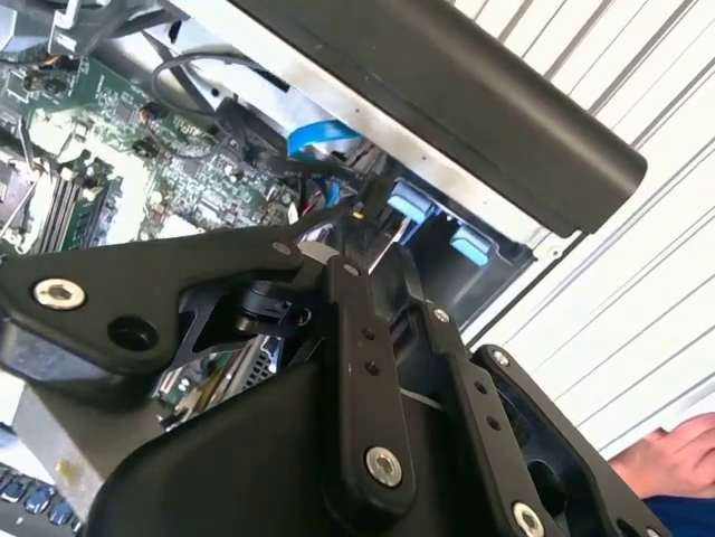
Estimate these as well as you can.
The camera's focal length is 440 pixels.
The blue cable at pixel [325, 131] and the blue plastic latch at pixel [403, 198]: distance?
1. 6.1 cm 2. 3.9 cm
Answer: 2
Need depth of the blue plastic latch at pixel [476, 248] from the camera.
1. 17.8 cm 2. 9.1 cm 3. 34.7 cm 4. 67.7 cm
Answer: 1
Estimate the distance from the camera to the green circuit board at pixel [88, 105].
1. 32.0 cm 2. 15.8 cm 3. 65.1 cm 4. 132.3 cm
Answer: 1
